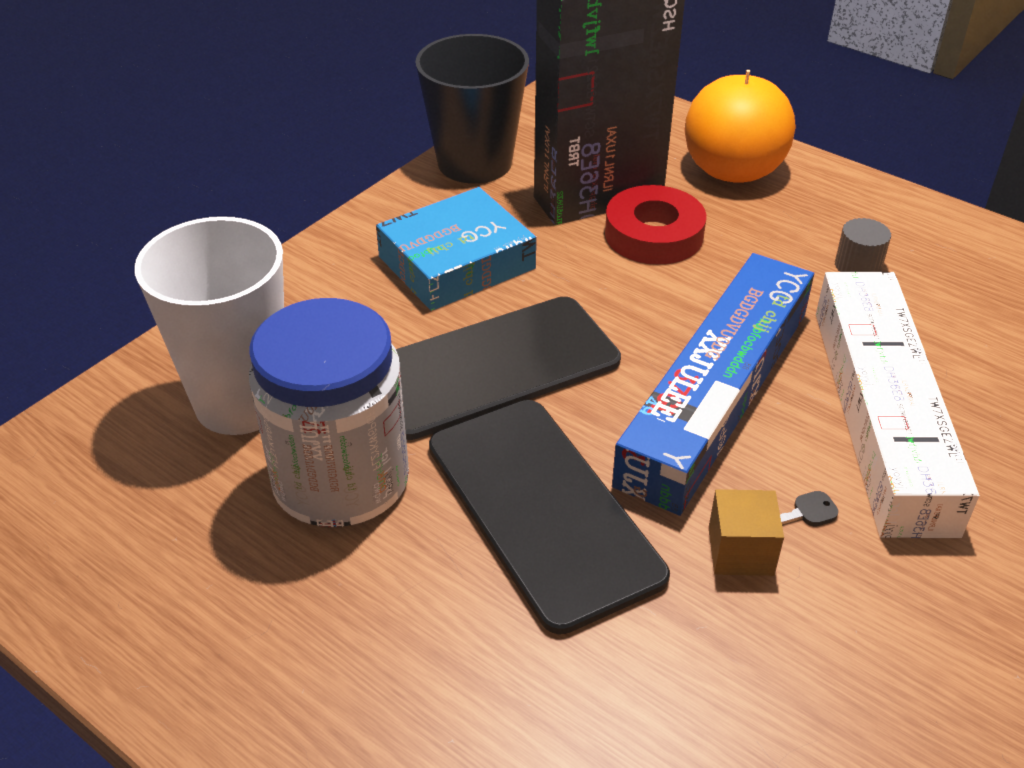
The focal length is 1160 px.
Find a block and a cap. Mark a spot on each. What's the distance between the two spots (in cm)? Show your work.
Block: pixel (745, 532), depth ≈ 59.5 cm
Cap: pixel (862, 246), depth ≈ 78.1 cm
Offset in the image plane ≈ 20.5 cm
Depth offset = 78.1 - 59.5 = 18.6 cm
Total distance = sqrt(offset in the image plane^2 + depth offset^2) = sqrt(20.5^2 + 18.6^2) = 27.7 cm
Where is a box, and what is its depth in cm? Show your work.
Location: (711, 384)
Opposite edges: (678, 358), (749, 402)
Size in pixels = sqrt((749 - 678)^2 + (402 - 358)^2) = 84 px
True size ≈ 5.0 cm
Depth = focal length * true size / size in pixels = 1160 * 5.0 / 84 = 69.0 cm
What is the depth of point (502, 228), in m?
0.795
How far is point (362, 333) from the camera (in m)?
0.593
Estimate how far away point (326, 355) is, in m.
0.581
